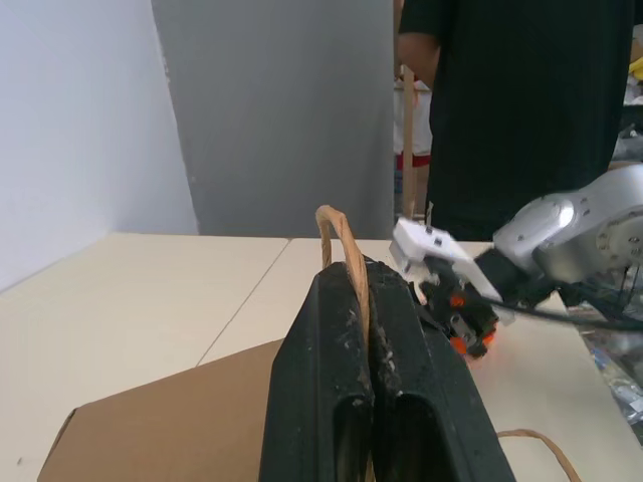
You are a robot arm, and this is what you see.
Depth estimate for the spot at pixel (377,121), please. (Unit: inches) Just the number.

35.8

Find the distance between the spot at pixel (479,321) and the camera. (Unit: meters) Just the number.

0.286

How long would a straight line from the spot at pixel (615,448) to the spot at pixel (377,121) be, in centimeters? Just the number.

76.1

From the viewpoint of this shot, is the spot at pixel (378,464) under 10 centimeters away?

Yes

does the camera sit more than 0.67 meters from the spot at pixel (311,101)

Yes

